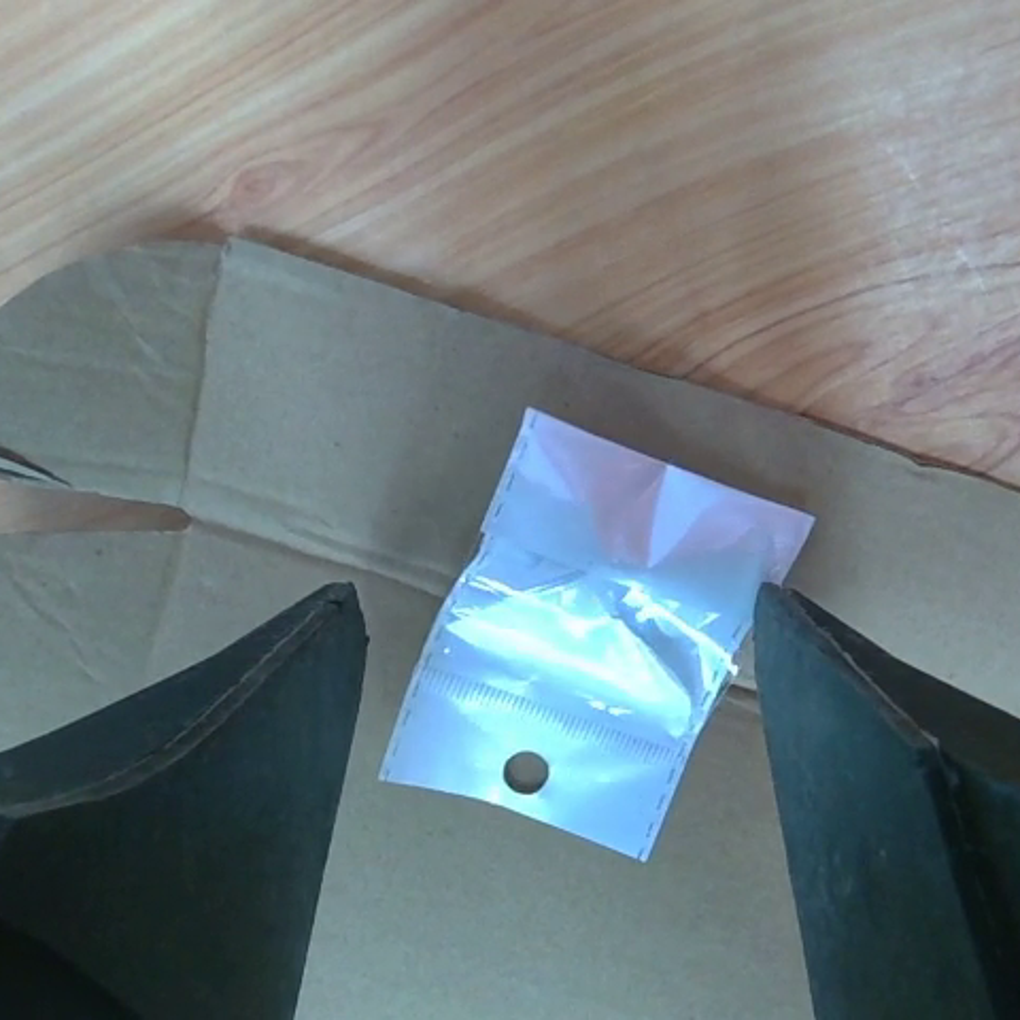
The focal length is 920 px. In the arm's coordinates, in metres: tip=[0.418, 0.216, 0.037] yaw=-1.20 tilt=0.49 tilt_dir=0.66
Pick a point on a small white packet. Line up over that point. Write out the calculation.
Small white packet: pixel (576, 664)
Going straight down, the gripper lands at: (521, 615)
Error right in the picture ≈ 0.010 m
Error up in the picture ≈ -0.008 m
Picture right, in the arm's axes = (cos(yaw), sin(yaw)) = (cos(-1.20), sin(-1.20)) = (0.362, -0.932)
Picture up, in the arm's axes = (-sin(yaw), cos(yaw)) = (0.932, 0.362)
Move = error right × picture right + error up × picture up = 0.010 × (0.362, -0.932) + (-0.008) × (0.932, 0.362) = (-0.004, -0.012) m
Goal = tip + move = (0.418, 0.216) + (-0.004, -0.012) = (0.414, 0.204) m
Length of the move = √((-0.004)² + (-0.012)²) = 0.013 m
Lined up before the move (within 0.02 m)? 0.013 < 0.02, so yes
